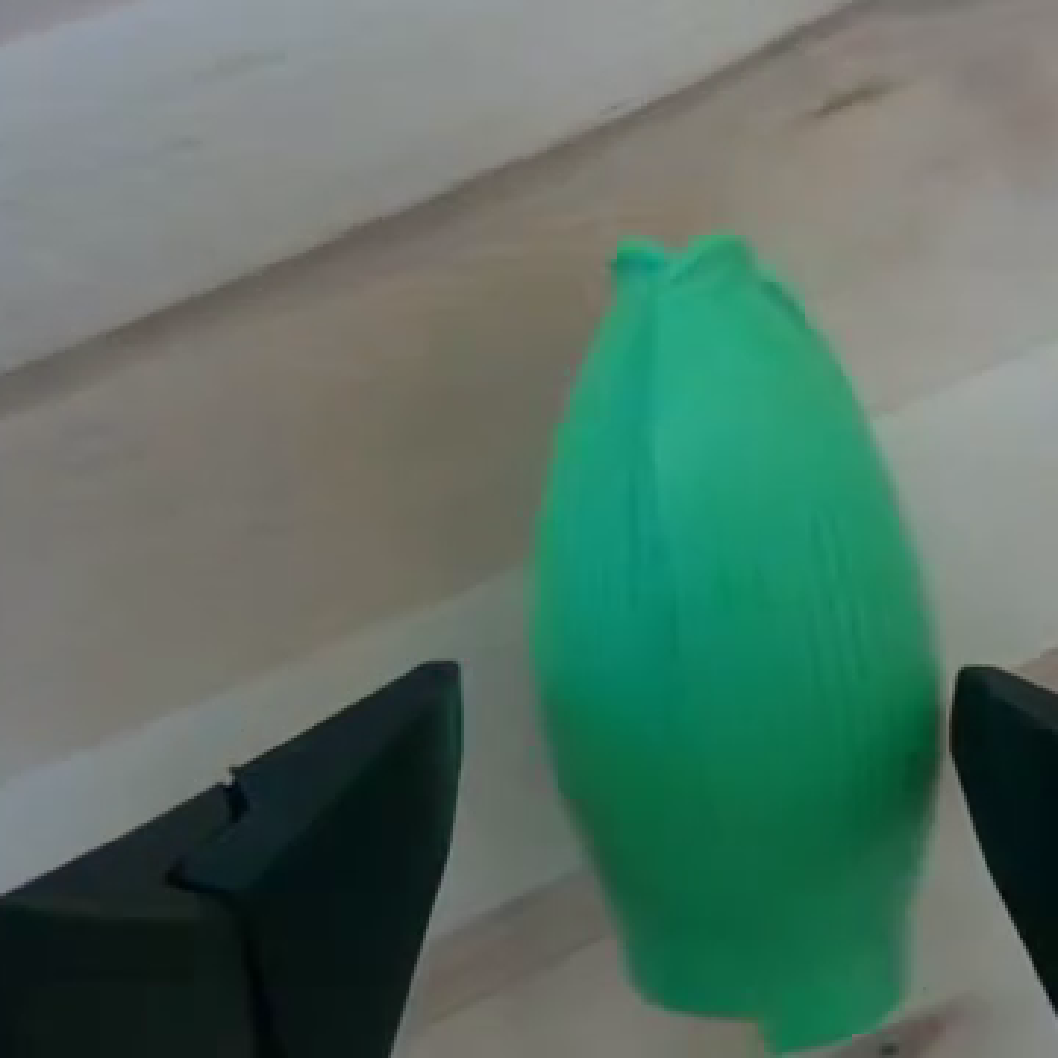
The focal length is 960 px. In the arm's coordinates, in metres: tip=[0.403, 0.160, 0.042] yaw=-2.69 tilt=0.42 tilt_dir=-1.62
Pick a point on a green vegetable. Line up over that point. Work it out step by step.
Green vegetable: at (739, 768)
Where the gripper would land: (712, 703)
Error right in the picture ≈ 0.004 m
Error up in the picture ≈ -0.008 m
Picture right, in the arm's axes = (cos(yaw), sin(yaw)) = (cos(-2.69), sin(-2.69)) = (-0.900, -0.436)
Picture up, in the arm's axes = (-sin(yaw), cos(yaw)) = (0.436, -0.900)
Move = error right * picture right + error up * picture up = 0.004 * (-0.900, -0.436) + (-0.008) * (0.436, -0.900) = (-0.007, 0.005) m
Goal = tip + move = (0.403, 0.160) + (-0.007, 0.005) = (0.396, 0.165) m
Distance to move = sqrt((-0.007)^2 + 0.005^2) = 0.009 m
Lined up to begin with (within 0.02 m)? 0.009 < 0.02, so yes
